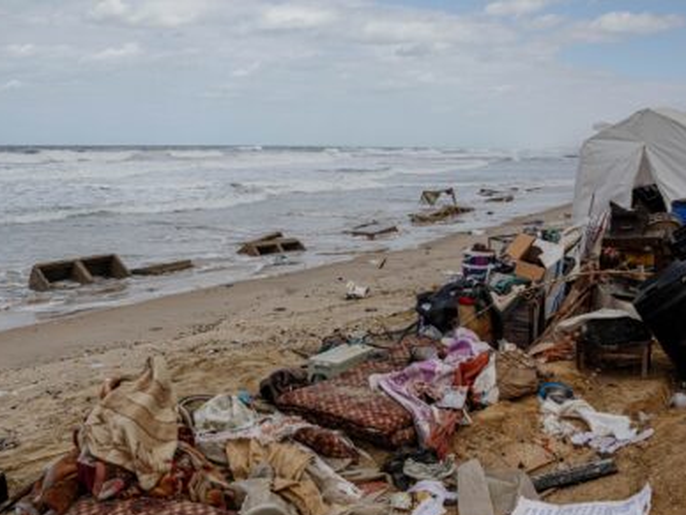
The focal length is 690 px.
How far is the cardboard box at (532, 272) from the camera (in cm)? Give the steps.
Edge pixels: (514, 266), (545, 275)
Physical size ≈ 34.9 cm
Apparent size = √((545 − 514)² + (275 − 266)²) = 32 px
Distance = focal length × physical size / apparent size = 690 × 34.9 / 32 = 752.5 cm
